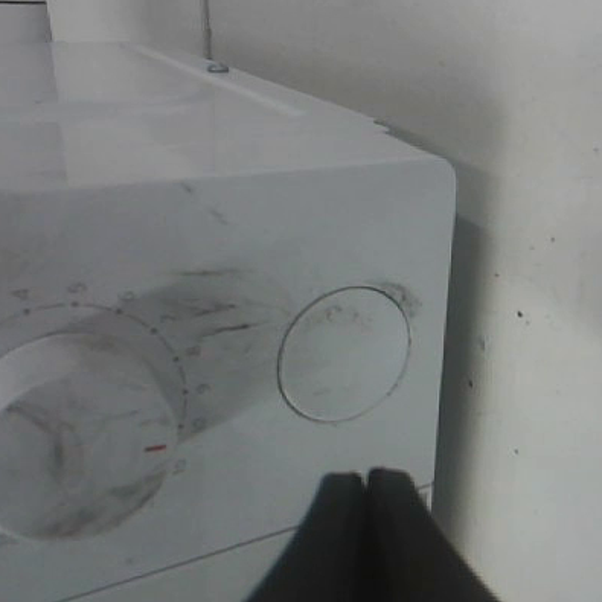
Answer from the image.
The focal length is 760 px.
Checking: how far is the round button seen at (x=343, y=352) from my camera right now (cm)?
18.4 centimeters
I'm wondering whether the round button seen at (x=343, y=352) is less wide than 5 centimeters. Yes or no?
yes
